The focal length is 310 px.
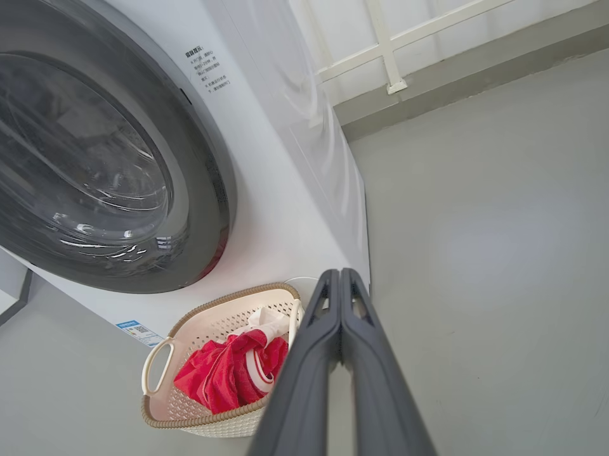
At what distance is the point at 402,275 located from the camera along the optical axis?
66.5 centimetres

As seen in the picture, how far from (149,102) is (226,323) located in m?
0.459

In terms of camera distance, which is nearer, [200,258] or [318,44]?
[200,258]

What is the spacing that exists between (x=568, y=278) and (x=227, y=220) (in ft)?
1.873

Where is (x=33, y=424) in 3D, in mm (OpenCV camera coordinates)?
(-811, 586, 907)

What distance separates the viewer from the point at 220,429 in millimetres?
480

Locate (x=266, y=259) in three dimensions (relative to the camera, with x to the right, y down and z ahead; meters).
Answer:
(-0.071, 0.057, 0.572)

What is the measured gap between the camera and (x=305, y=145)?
51.8 cm

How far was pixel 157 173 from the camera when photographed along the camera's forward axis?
0.502m

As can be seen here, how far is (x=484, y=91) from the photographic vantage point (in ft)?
3.628

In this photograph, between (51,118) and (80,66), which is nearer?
(80,66)

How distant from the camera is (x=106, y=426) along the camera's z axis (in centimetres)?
75.1

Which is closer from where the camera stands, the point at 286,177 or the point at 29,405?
the point at 286,177

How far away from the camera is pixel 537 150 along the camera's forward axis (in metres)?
0.762

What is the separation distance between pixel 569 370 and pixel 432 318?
0.217 metres

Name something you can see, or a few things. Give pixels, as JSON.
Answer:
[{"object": "basket", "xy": [155, 379]}]

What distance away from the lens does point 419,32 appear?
115.8 cm

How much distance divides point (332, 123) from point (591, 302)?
2.082ft
